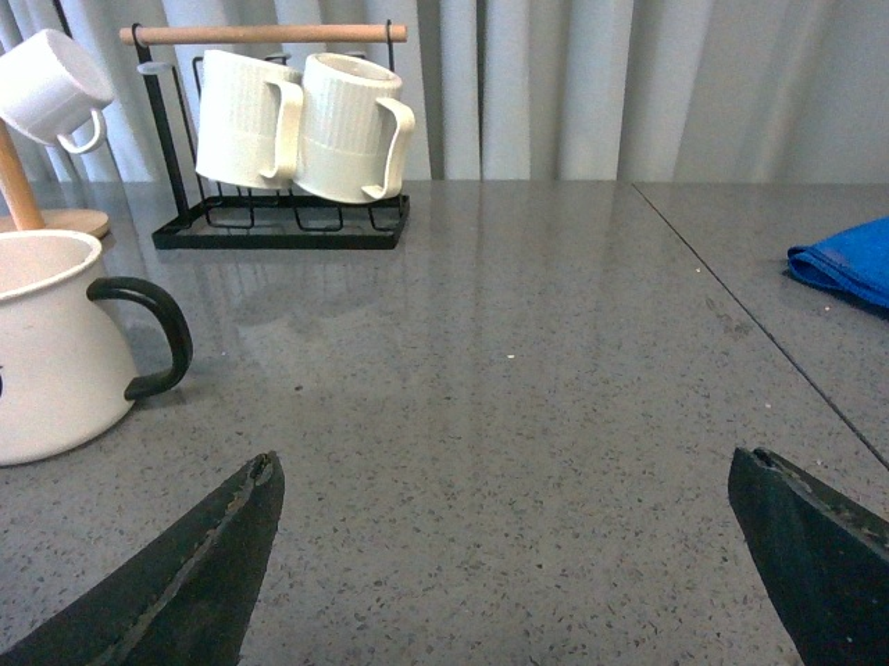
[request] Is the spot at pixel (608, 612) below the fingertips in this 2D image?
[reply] Yes.
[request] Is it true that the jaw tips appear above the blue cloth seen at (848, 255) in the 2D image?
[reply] No.
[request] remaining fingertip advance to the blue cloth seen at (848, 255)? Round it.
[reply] About 30 cm along the axis.
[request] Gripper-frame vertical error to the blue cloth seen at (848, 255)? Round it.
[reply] Move the gripper 8 cm down.
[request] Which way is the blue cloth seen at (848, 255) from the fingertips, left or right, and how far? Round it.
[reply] Should be 29 cm right.
